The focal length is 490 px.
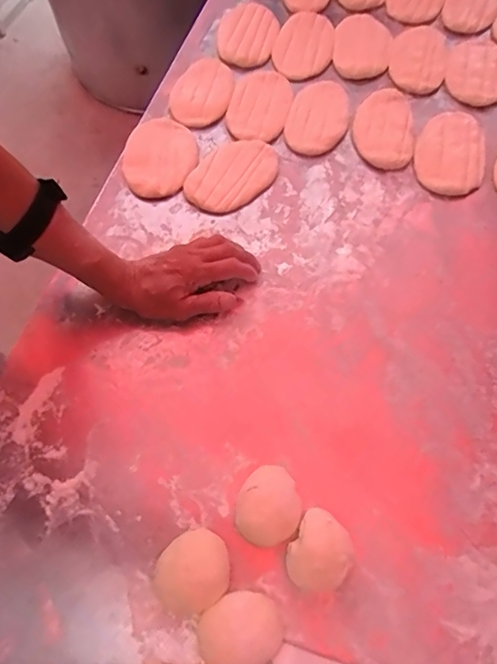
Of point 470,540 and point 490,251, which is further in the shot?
point 490,251

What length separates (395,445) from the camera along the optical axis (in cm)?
47.6

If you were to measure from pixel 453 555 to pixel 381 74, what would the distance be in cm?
62.4

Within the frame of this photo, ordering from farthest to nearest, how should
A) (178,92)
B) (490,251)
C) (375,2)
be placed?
(375,2) → (178,92) → (490,251)

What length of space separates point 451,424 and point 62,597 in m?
0.38

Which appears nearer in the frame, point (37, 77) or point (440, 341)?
point (440, 341)

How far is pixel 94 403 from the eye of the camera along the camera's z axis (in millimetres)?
493

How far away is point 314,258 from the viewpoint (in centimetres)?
57.5

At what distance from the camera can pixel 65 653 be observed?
0.40 meters

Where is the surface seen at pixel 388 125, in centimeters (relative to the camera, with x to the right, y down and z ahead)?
(18.6, -27.3, 65.5)

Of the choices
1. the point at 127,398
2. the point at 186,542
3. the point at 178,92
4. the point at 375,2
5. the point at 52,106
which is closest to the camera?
the point at 186,542

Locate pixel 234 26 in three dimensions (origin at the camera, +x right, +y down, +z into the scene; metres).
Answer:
(-0.021, -0.462, 0.750)

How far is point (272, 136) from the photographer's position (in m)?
0.65

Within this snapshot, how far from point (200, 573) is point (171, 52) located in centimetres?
160.3

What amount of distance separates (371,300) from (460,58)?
438 mm

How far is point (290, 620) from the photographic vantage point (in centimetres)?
41.2

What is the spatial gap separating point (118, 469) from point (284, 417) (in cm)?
16.5

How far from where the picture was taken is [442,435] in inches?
18.69

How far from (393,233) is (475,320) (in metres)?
0.14

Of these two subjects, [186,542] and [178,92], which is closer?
[186,542]

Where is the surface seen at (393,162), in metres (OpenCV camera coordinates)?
(0.186, -0.216, 0.633)

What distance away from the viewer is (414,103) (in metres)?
0.69

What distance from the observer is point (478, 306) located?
1.776 feet
